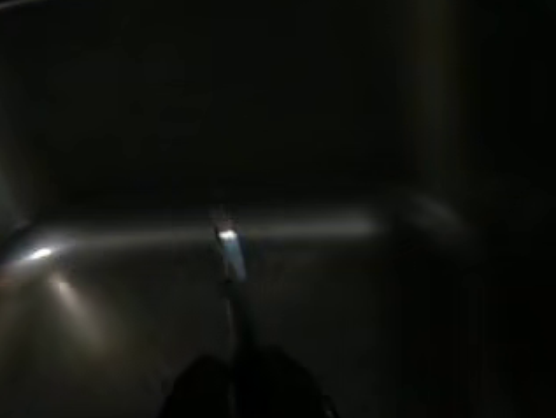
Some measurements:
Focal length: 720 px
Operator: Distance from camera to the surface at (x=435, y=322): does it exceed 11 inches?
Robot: yep
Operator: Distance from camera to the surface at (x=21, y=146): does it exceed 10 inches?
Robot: yep
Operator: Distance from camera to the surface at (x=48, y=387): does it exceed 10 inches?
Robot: yep
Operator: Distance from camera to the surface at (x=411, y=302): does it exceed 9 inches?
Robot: yep
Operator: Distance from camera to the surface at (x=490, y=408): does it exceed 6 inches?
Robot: yep
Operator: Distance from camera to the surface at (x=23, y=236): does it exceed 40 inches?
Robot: nope
